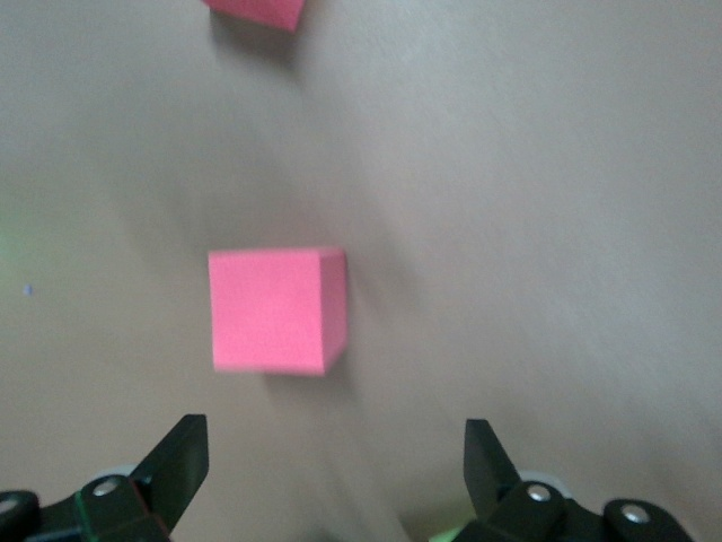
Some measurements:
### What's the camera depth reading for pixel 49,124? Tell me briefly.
The picture puts pixel 49,124 at a depth of 0.302 m.

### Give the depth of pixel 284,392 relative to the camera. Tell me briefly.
In camera coordinates, pixel 284,392 has a depth of 0.284 m.

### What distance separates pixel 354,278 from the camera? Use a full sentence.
Relative to the camera, pixel 354,278 sits at a depth of 0.270 m.

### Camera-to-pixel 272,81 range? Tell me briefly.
The camera is separated from pixel 272,81 by 0.270 m.

